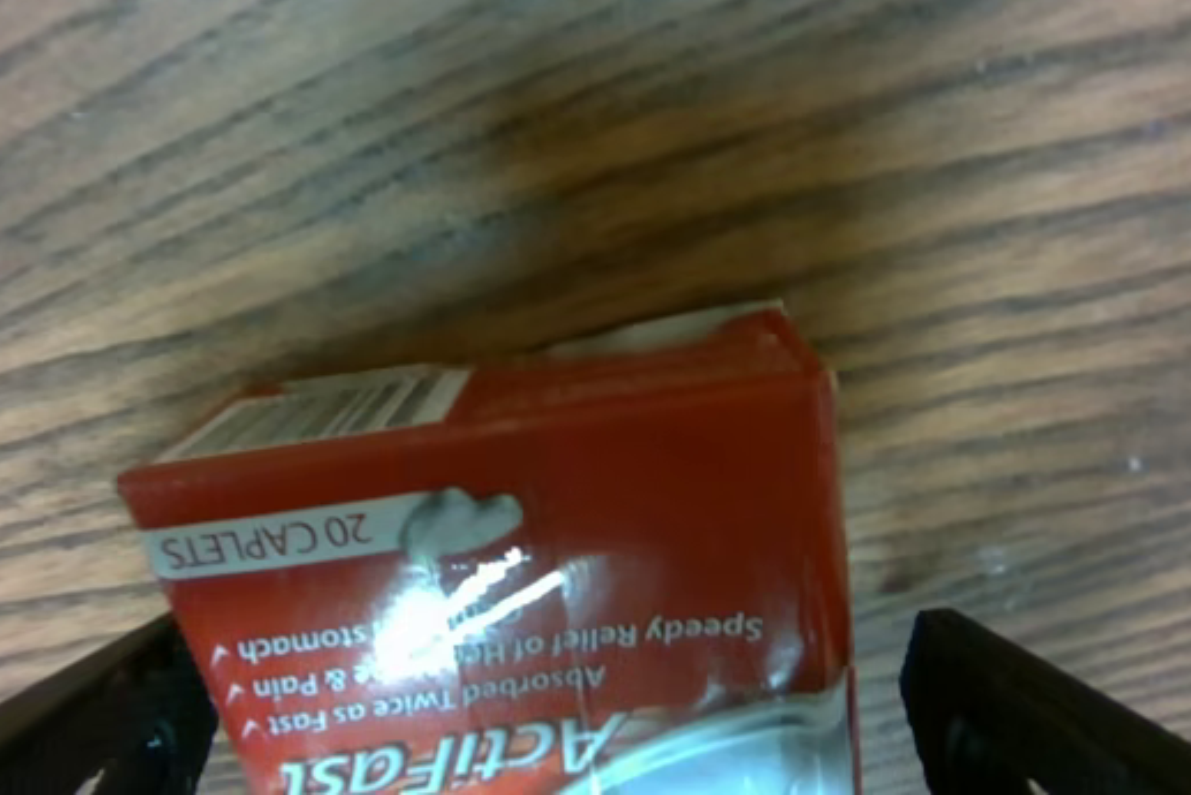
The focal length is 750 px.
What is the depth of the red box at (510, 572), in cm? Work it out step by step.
Real size ≈ 6.8 cm
Edge pixels: (171, 600), (842, 545)
Size in pixels = √((842 - 171)² + (600 - 545)²) = 673 px
Depth = focal length × real size / size in pixels = 750 × 6.8 / 673 = 7.6 cm
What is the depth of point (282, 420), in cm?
8.3
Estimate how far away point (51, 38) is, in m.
0.087
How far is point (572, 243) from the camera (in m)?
0.093
